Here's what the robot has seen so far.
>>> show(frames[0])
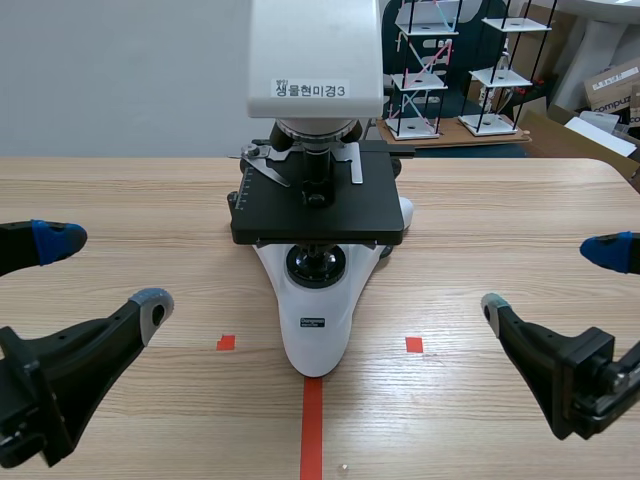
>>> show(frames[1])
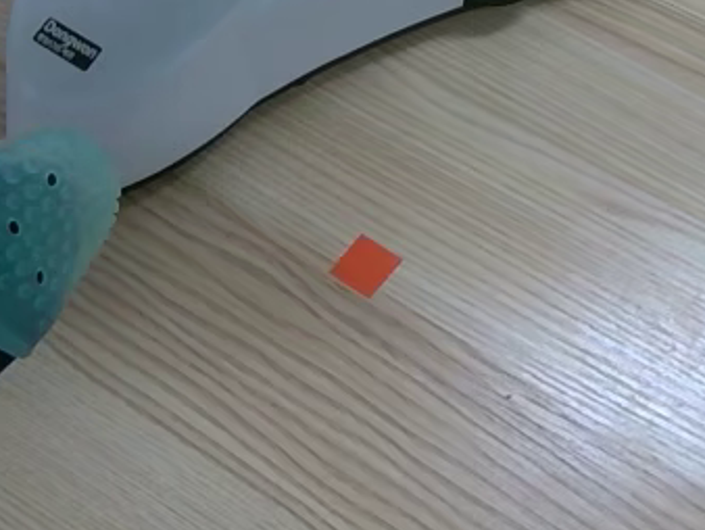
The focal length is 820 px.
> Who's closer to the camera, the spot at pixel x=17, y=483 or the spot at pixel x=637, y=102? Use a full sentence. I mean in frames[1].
Of the two, the spot at pixel x=17, y=483 and the spot at pixel x=637, y=102, the one nearest the camera is the spot at pixel x=17, y=483.
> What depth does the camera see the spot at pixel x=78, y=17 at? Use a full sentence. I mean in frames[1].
As far as I can tell, the spot at pixel x=78, y=17 is 0.286m from the camera.
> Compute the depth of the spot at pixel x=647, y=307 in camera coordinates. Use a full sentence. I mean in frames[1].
The range from the camera to the spot at pixel x=647, y=307 is 0.297m.
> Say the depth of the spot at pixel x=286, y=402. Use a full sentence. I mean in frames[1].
From where the picture was taken, the spot at pixel x=286, y=402 is about 0.292m away.
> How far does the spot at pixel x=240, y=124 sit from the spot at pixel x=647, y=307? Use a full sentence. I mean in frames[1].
The Euclidean distance from the spot at pixel x=647, y=307 to the spot at pixel x=240, y=124 measures 0.177m.
